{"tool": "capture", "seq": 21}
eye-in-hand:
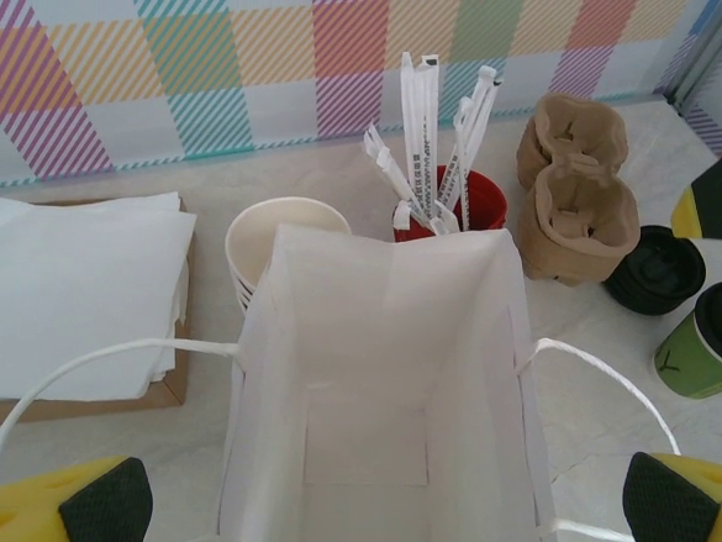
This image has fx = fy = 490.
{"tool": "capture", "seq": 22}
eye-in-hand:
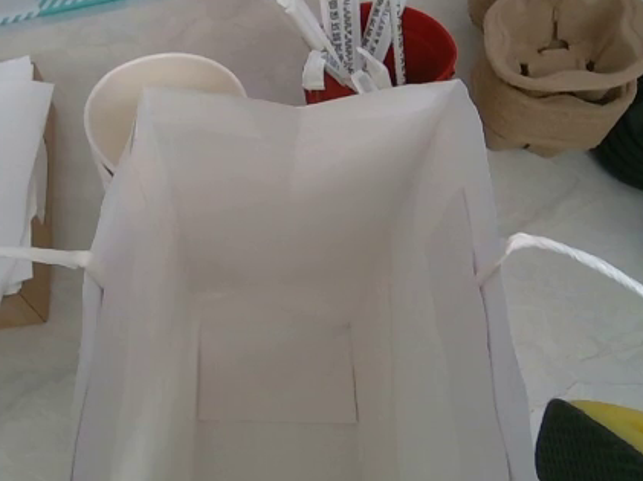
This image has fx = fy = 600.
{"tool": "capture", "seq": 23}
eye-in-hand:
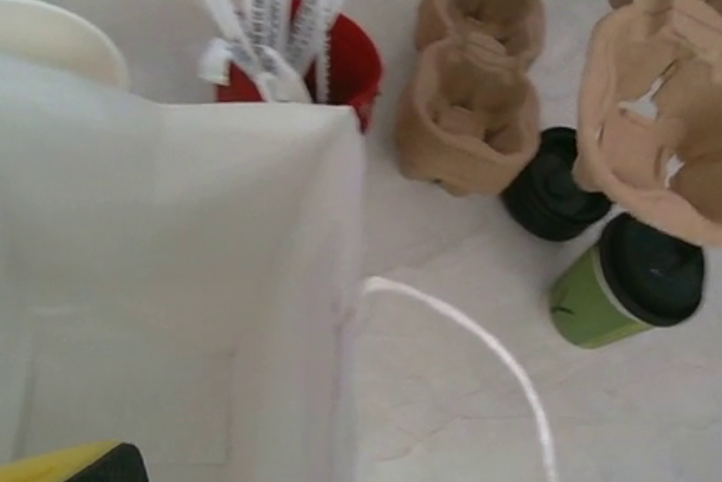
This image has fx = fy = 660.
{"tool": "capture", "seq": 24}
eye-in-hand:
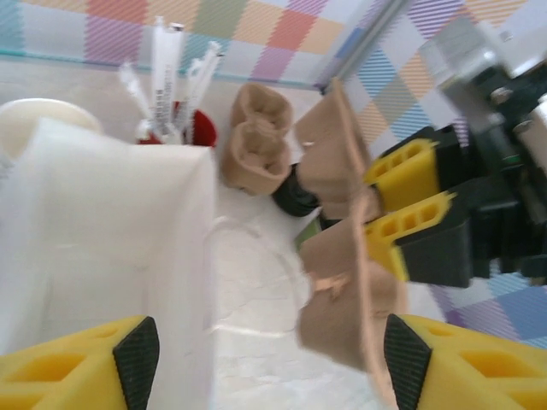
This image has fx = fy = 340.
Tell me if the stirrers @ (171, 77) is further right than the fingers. No.
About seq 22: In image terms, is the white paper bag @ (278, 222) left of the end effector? No.
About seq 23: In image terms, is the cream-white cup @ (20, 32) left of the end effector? Yes.
